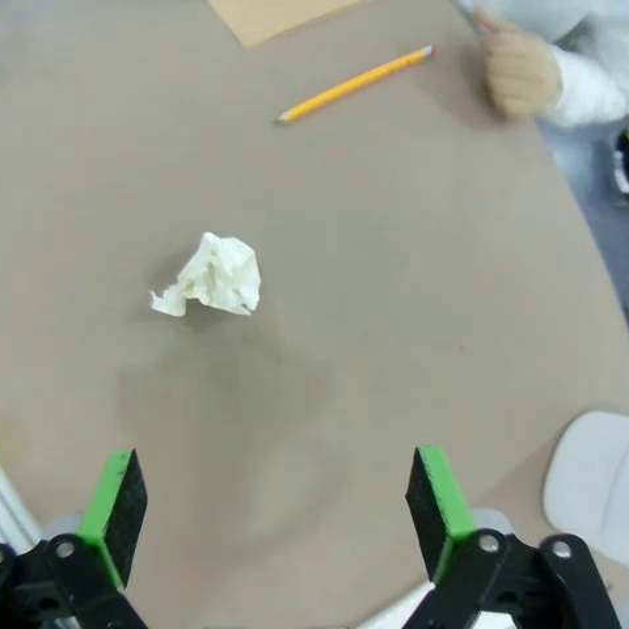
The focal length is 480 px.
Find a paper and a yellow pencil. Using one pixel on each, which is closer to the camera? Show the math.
Paper: pixel (222, 275), depth: about 32.5 cm
Yellow pencil: pixel (422, 53), depth: about 38.8 cm
Comparison: 32.5 < 38.8
Closer: paper
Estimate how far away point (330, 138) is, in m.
0.379
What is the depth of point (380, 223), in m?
0.385
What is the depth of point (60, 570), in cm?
8.2
